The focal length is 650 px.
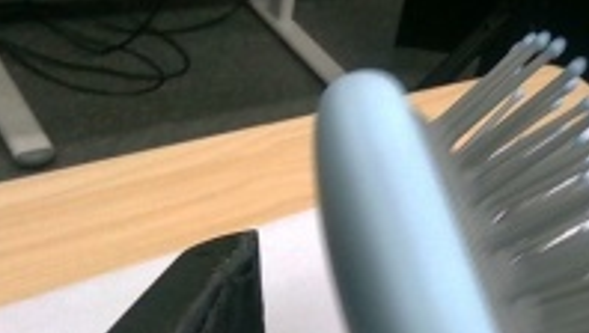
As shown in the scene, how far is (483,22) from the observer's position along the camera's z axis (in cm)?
154.8

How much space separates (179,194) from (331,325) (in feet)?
0.416

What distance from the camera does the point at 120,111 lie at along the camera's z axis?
1477 millimetres

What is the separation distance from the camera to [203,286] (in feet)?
0.272

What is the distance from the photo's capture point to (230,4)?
6.286 ft

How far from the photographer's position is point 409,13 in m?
1.614

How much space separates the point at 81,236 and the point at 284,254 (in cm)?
10.1

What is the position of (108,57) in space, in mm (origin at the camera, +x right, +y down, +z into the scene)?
(-417, -245, 1618)

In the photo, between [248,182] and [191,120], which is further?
[191,120]

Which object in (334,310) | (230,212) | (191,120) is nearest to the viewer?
(334,310)

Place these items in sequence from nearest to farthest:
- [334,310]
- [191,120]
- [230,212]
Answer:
[334,310], [230,212], [191,120]

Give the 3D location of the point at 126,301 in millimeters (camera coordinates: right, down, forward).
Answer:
(-71, 59, 292)

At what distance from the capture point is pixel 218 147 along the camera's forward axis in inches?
16.31

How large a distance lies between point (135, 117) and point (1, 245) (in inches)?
45.71

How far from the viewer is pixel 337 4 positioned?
202.7 centimetres

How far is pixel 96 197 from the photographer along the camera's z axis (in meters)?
0.365

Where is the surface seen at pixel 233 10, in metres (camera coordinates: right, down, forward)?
(-0.156, -0.426, 1.890)

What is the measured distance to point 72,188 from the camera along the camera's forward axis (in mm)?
368

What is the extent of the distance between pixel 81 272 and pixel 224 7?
165.3 centimetres

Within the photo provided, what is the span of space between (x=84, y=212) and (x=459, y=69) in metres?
1.279

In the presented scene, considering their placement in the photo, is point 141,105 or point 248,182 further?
point 141,105

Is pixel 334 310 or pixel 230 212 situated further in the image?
pixel 230 212

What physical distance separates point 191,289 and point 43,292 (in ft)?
0.755
